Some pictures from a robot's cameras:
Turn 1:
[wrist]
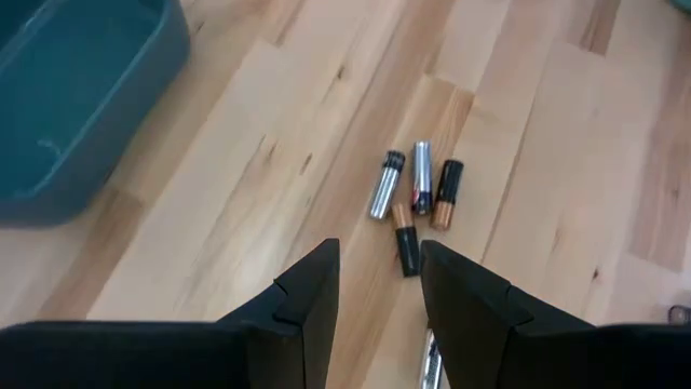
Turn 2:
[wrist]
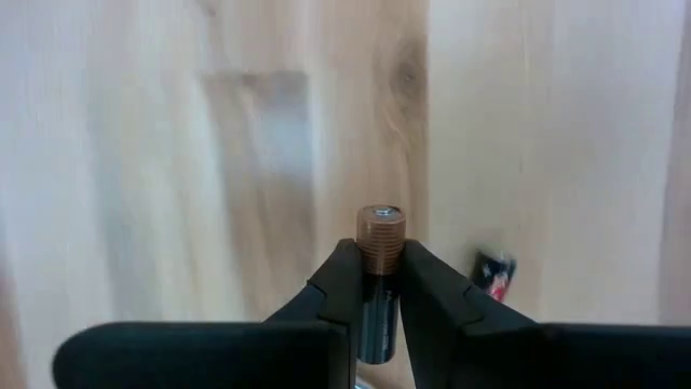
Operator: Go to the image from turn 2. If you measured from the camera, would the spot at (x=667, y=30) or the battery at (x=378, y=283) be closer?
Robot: battery at (x=378, y=283)
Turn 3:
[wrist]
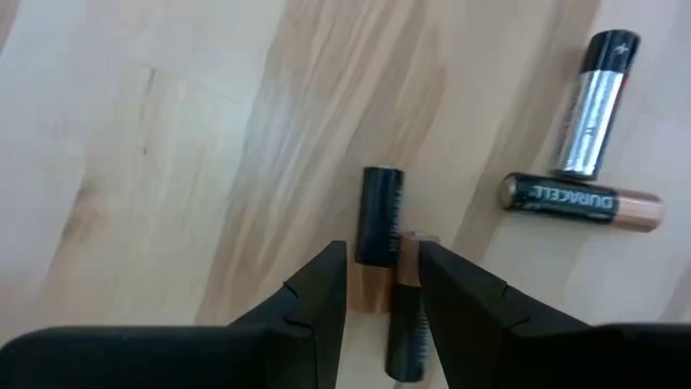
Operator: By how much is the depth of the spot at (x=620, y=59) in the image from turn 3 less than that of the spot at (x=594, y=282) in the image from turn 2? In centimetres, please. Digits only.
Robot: 3.1
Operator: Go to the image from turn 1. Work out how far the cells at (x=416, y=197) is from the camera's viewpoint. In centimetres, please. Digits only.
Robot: 23.7
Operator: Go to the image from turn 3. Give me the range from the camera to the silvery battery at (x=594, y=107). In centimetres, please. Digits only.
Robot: 11.3
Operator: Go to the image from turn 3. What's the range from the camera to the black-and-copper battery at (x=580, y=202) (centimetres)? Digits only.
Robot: 11.5
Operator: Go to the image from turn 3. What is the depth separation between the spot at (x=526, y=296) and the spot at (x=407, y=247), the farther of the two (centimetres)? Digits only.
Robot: 4.5
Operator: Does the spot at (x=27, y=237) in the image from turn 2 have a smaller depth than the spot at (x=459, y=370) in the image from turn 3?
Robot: No.
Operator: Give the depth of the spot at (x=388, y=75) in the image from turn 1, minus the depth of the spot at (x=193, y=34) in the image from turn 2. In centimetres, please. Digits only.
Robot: 14.2
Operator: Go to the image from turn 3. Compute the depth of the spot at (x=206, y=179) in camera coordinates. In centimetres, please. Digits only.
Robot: 12.8
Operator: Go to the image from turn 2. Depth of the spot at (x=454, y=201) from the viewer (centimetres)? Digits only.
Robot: 13.6
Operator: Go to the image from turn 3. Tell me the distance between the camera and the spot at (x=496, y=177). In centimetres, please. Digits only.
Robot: 12.6
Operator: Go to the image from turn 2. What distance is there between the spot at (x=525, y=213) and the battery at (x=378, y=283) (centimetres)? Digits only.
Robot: 7.8
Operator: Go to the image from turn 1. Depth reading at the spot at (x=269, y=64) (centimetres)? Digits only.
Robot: 26.8
